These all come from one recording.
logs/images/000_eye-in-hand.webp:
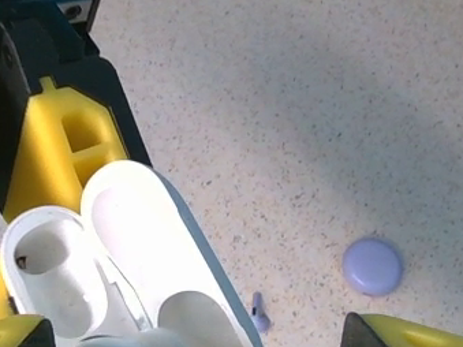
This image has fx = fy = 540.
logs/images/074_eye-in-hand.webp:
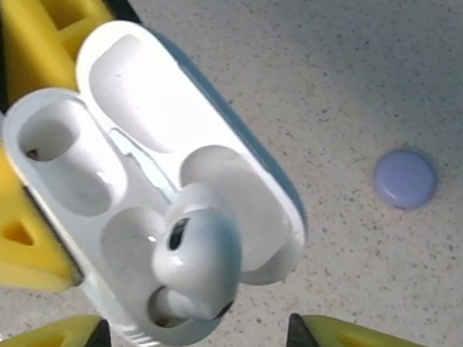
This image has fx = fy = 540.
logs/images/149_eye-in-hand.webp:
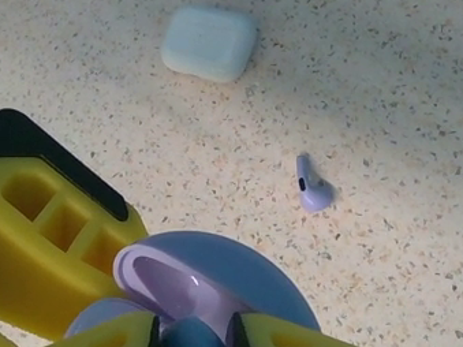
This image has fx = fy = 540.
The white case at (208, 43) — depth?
32.6 centimetres
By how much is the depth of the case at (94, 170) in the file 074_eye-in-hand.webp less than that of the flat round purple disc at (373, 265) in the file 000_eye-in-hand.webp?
33.5 centimetres
